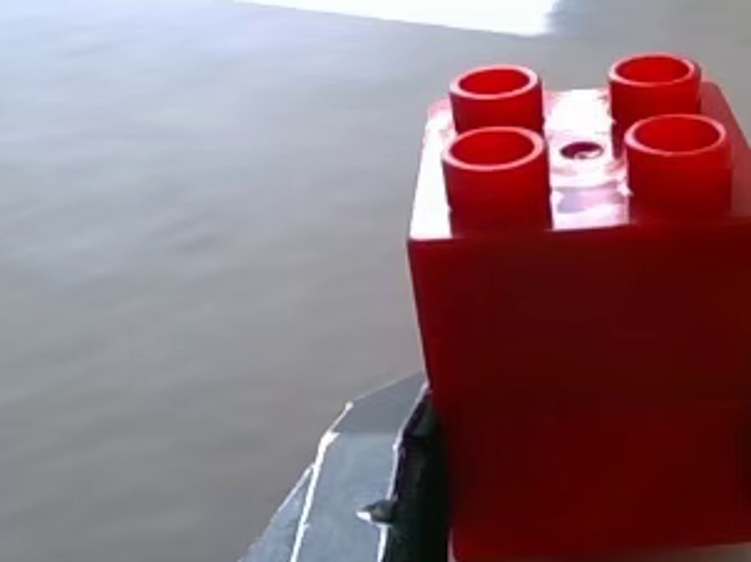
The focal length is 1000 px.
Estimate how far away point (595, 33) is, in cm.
20.1
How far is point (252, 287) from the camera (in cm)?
14.1
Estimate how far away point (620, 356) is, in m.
0.085
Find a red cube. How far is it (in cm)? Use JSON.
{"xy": [595, 227], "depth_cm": 8.0}
